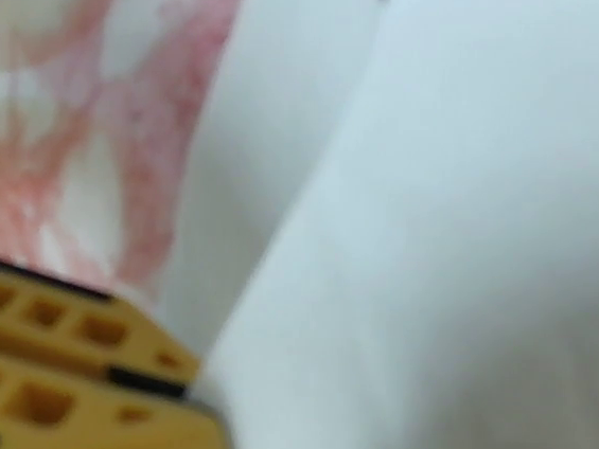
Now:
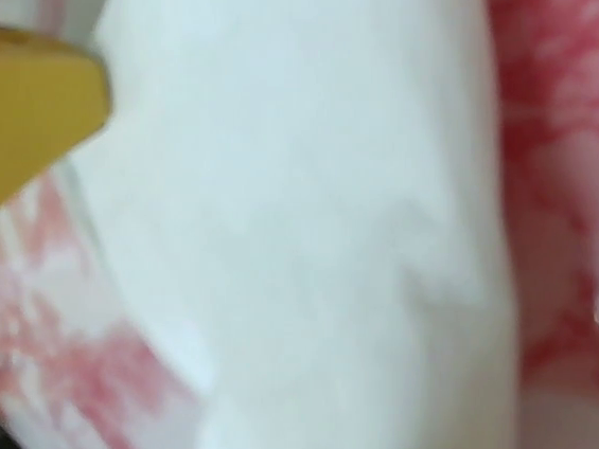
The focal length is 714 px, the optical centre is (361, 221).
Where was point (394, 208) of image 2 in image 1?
out of view
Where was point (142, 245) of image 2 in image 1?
out of view
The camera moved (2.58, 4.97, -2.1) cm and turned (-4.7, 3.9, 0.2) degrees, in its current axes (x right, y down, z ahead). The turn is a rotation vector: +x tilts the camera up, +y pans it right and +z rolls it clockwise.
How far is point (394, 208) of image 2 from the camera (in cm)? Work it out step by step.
In image 1: out of view, so can't triangulate
Depth by eye ≈ 9.7 cm
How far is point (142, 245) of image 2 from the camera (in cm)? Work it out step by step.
In image 1: out of view, so can't triangulate
Depth by eye ≈ 15.9 cm
